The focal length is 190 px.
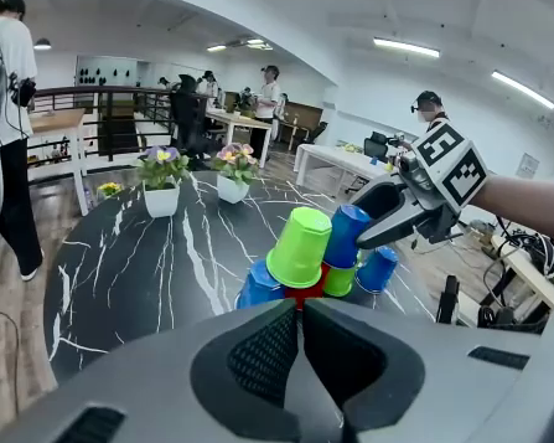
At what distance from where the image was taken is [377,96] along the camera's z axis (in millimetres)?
3420

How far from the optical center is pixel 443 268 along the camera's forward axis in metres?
1.764

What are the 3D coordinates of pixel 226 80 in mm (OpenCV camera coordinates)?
(-1705, -4414, 4962)

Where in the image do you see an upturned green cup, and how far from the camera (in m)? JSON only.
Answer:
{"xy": [303, 245], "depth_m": 0.197}

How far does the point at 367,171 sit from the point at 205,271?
1.425m

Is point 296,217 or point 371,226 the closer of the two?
point 296,217

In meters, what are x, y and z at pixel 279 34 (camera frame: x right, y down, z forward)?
(-0.041, -3.149, 2.316)

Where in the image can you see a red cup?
(298,293)

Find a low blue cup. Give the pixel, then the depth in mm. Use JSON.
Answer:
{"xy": [258, 287], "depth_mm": 216}

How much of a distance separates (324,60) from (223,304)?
473.4 cm

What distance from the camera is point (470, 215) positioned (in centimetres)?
288.2

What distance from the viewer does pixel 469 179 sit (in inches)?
5.64

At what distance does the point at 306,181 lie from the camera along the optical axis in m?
3.059

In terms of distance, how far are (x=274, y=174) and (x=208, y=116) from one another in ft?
4.486

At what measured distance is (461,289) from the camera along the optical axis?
147.3 cm

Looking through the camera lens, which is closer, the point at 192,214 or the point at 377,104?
the point at 192,214

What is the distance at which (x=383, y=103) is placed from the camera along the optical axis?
3.394 metres

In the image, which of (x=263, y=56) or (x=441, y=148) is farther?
(x=263, y=56)

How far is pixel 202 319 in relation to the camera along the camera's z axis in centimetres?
23.4

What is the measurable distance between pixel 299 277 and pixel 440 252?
2.963 m
